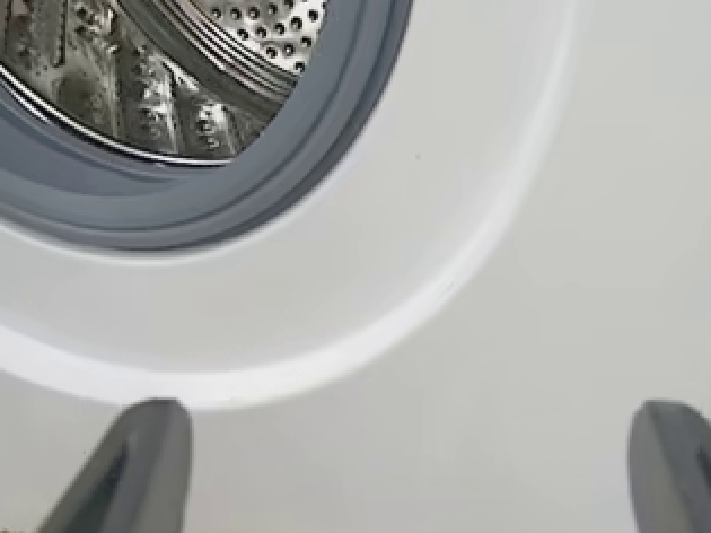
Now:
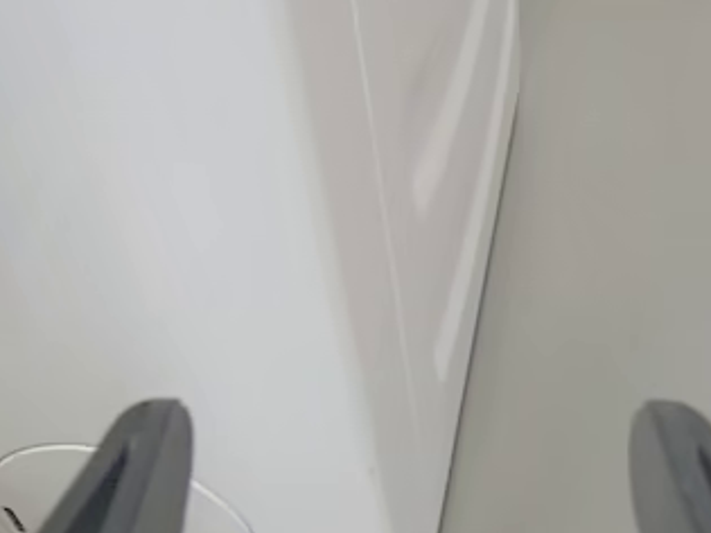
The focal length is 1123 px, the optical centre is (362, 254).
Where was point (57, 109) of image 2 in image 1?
[551, 376]
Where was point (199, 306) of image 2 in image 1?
[598, 517]
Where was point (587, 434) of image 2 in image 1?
out of view
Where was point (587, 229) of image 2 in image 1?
out of view
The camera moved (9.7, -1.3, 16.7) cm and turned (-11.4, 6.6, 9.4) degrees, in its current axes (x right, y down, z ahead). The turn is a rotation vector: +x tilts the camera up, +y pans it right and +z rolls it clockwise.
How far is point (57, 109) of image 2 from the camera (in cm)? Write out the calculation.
Match in image 1: (551, 376)
Lens distortion: small
Without the rotation = (551, 376) rotated by (11.4, -6.6, -9.4) degrees = (419, 131)
Shift in x = 419 − 57 = 362 px
Pixels from centre = 419 − 362 = 57 px
Depth = (focal length × move right − pixels from centre × move ahead) / shift = (1123 × 9.7 − 57 × 16.7) / 362 = (10893.1 − 951.9) / 362 = 9941.2 / 362 = 27.5 cm
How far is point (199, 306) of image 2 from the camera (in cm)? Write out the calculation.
Match in image 1: (598, 517)
Lens distortion: small
Without the rotation = (598, 517) rotated by (11.4, -6.6, -9.4) degrees = (482, 257)
Shift in x = 482 − 199 = 283 px
Pixels from centre = 482 − 362 = 120 px
Depth = (focal length × move right − pixels from centre × move ahead) / shift = (1123 × 9.7 − 120 × 16.7) / 283 = (10893.1 − 2004) / 283 = 8889.1 / 283 = 31.4 cm
